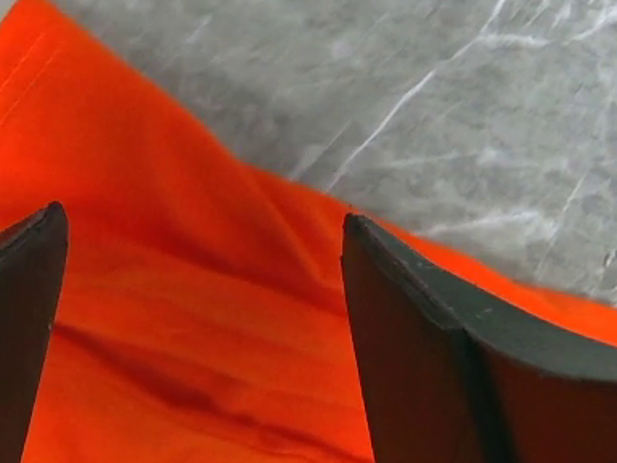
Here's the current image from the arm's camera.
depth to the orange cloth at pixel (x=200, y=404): 8.7 in
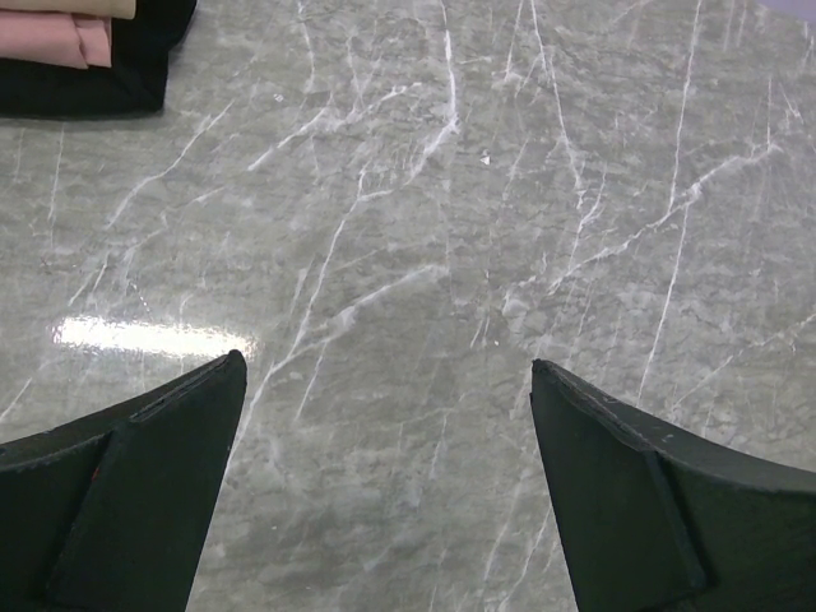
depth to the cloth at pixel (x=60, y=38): 11.5 in
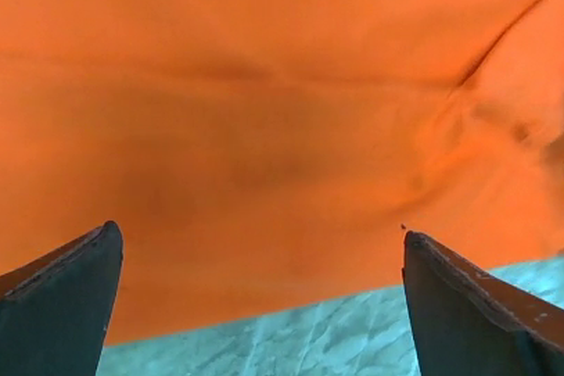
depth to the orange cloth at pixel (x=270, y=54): 9.2 in
